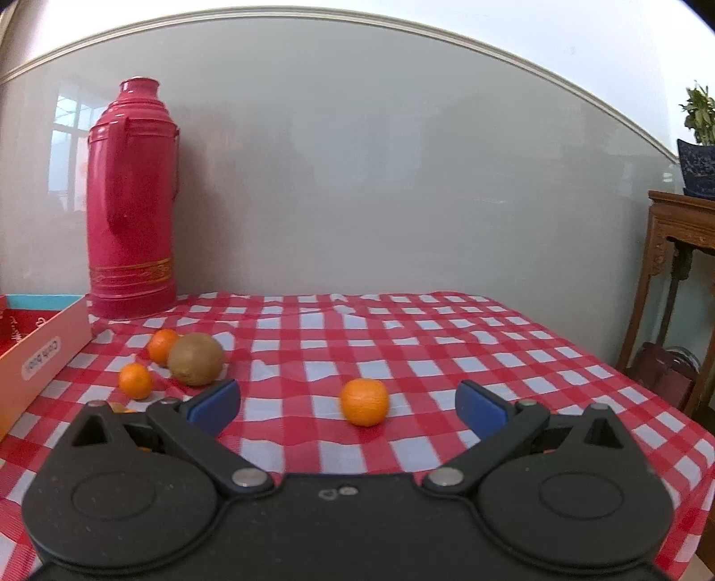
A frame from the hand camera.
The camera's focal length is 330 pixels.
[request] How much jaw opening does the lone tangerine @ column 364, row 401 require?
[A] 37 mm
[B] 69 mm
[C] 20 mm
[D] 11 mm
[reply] A
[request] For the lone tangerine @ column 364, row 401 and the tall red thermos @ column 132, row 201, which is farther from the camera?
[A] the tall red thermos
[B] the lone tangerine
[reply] A
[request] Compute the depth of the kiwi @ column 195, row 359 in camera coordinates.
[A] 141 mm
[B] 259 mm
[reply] B
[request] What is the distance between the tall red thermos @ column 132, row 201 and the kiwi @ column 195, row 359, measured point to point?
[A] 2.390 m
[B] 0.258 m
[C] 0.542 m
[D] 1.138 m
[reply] B
